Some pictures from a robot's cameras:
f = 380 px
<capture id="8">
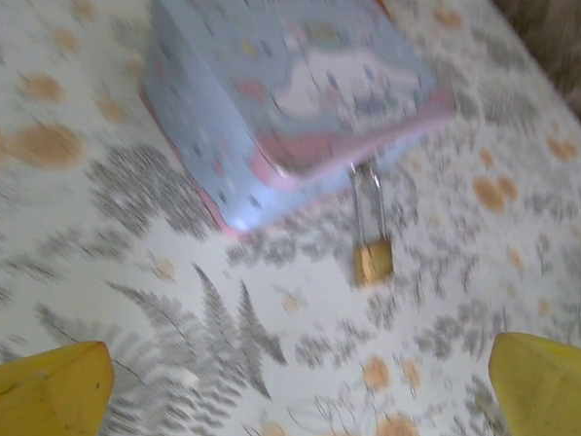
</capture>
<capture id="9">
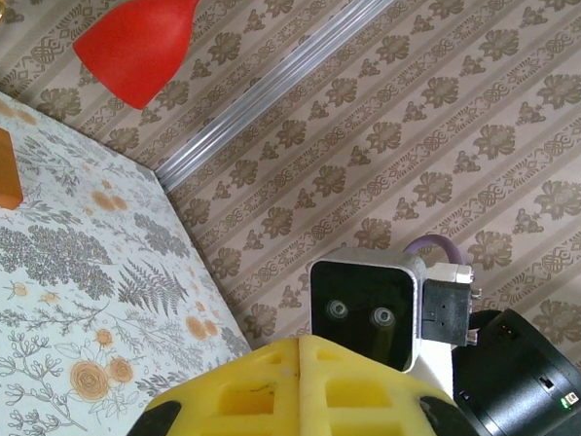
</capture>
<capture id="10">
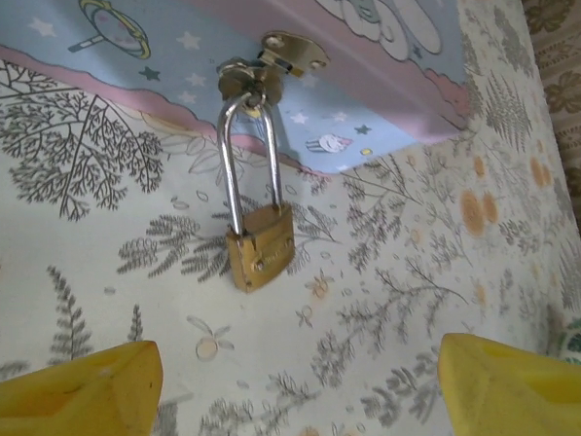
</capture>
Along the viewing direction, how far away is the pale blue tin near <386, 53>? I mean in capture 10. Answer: It's 12.0cm away.
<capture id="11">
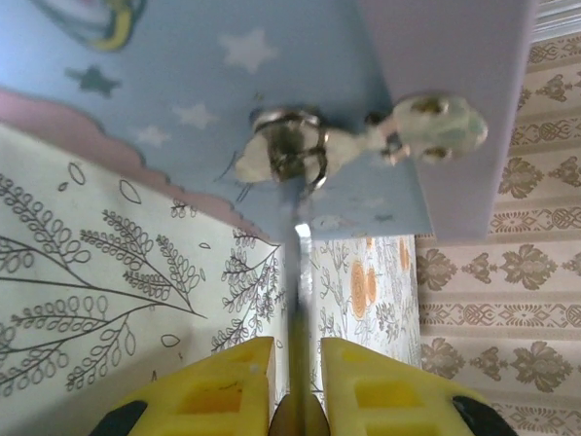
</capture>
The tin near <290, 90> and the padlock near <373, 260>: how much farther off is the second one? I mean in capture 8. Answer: Depth difference is 4.7cm.
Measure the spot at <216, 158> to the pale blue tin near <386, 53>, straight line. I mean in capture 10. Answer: ~7.8cm
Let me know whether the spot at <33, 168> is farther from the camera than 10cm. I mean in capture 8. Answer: yes
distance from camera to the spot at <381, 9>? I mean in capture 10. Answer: 12.3cm, roughly.
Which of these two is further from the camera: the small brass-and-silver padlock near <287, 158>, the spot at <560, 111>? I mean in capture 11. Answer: Looks like the spot at <560, 111>.
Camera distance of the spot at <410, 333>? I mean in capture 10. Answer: 22.4cm from the camera.
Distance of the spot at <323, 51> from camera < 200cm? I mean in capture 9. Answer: yes
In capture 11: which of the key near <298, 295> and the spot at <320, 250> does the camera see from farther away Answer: Looks like the spot at <320, 250>.
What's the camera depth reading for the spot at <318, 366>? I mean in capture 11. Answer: Roughly 17.6cm from the viewpoint.
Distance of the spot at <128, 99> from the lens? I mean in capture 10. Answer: It's roughly 13.3cm from the lens.
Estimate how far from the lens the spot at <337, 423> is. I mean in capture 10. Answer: Roughly 17.3cm.
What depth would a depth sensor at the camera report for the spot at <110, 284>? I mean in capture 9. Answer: Roughly 46.1cm.
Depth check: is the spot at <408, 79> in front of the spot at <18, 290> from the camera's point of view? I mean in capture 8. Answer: no
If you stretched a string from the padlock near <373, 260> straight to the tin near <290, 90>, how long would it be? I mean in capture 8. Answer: Best guess: 11.6cm.
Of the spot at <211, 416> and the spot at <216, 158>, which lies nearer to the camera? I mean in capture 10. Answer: The spot at <211, 416> is the nearer one.
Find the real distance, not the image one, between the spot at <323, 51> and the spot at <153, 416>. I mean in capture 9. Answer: Around 86.2cm.
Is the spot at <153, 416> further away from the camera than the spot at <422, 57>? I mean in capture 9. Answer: no
